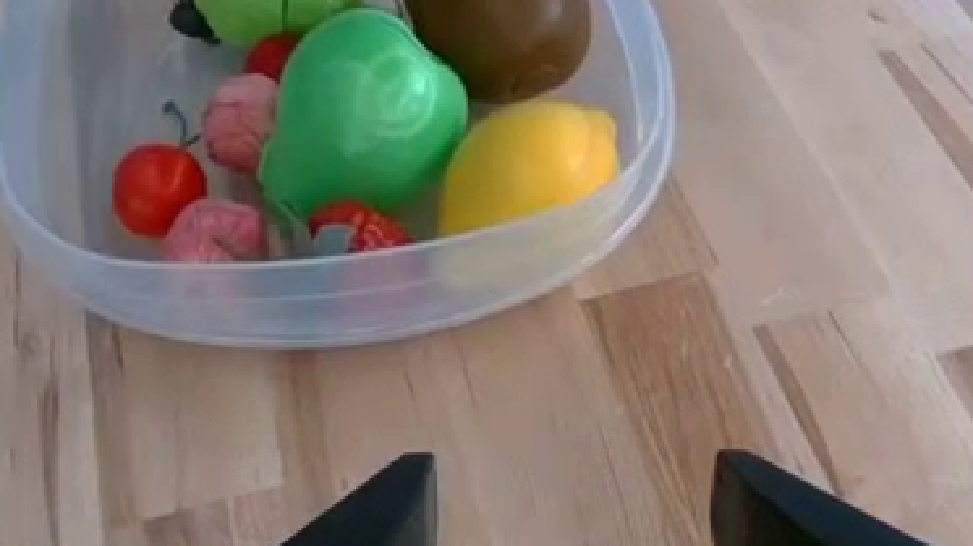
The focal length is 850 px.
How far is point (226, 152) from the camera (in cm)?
23.4
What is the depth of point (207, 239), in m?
0.216
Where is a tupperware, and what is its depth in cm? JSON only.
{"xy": [90, 64], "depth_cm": 27.3}
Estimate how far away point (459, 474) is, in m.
0.212
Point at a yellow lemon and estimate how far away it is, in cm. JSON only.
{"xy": [532, 160], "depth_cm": 20.8}
